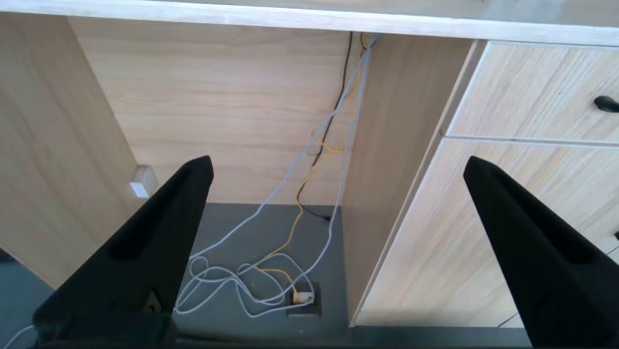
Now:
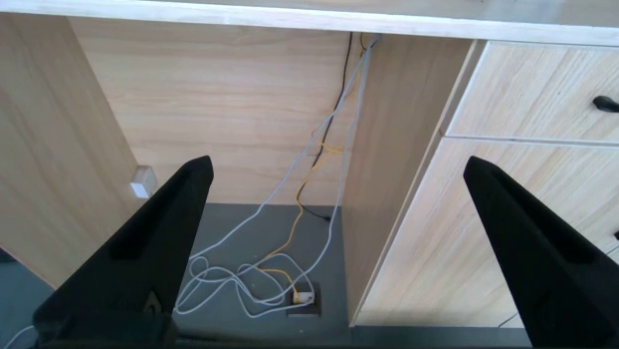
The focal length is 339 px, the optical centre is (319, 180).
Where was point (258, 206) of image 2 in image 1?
[258, 206]
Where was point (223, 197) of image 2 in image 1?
[223, 197]
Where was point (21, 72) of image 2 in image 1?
[21, 71]
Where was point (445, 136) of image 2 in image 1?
[445, 136]
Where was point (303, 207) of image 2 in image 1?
[302, 207]
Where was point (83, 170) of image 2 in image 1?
[82, 169]
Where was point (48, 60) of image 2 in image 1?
[47, 59]
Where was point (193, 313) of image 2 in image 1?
[193, 313]
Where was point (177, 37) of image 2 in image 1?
[177, 37]
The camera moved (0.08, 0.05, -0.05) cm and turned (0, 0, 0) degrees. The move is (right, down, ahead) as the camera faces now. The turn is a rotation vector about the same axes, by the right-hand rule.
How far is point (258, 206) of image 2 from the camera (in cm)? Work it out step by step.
Same point in image 1: (258, 206)
Lens distortion: small
Corrected for the turn = (258, 206) rotated by (0, 0, 0) degrees = (258, 206)
Shift in x = 258 - 258 = 0 px, too small to triangulate
Estimated depth: about 130.4 cm
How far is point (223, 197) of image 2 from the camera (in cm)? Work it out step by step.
Same point in image 1: (223, 197)
Lens distortion: small
Corrected for the turn = (223, 197) rotated by (0, 0, 0) degrees = (223, 197)
Shift in x = 223 - 223 = 0 px, too small to triangulate
Estimated depth: about 129.1 cm
